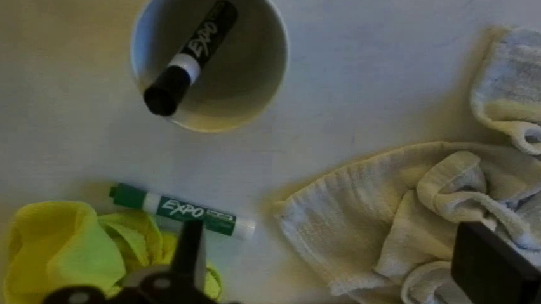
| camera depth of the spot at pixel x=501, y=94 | 14 inches |
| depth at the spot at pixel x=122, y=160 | 15 inches |
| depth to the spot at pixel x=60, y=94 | 14 inches |
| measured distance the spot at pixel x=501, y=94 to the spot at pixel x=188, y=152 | 9 inches |
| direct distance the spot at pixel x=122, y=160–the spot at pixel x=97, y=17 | 4 inches |
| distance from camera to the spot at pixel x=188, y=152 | 14 inches |
